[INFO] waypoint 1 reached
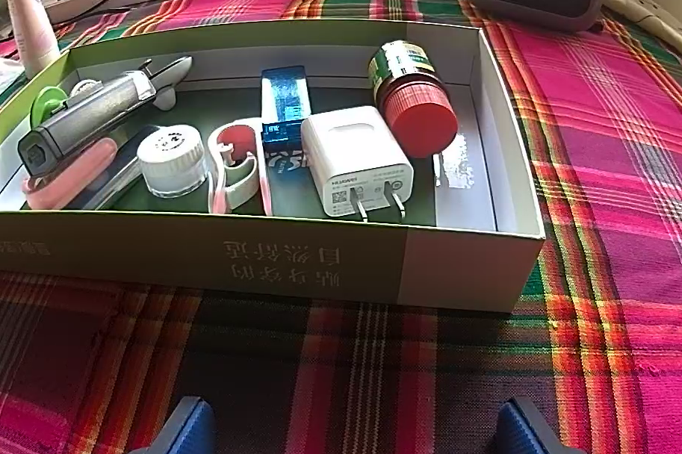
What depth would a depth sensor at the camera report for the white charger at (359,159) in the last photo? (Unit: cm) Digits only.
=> 15.4
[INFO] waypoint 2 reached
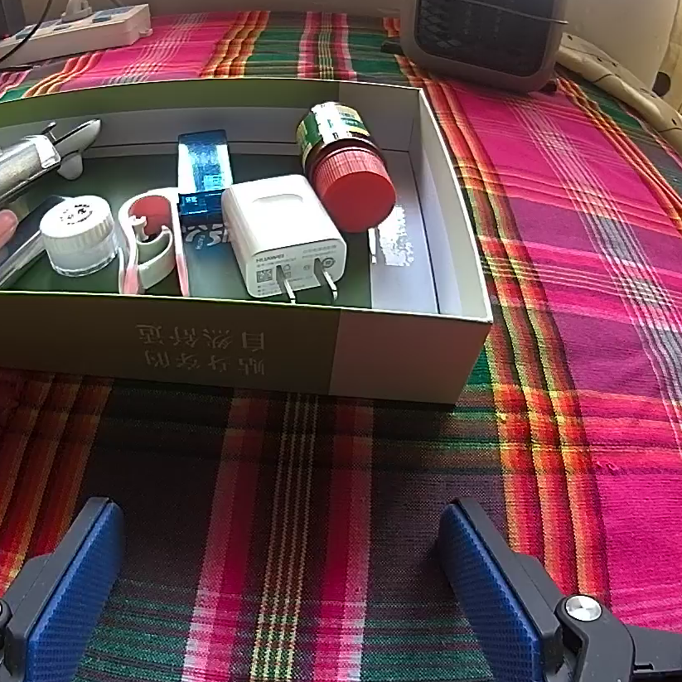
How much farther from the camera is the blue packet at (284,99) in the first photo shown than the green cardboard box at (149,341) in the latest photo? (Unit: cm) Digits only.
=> 5.8
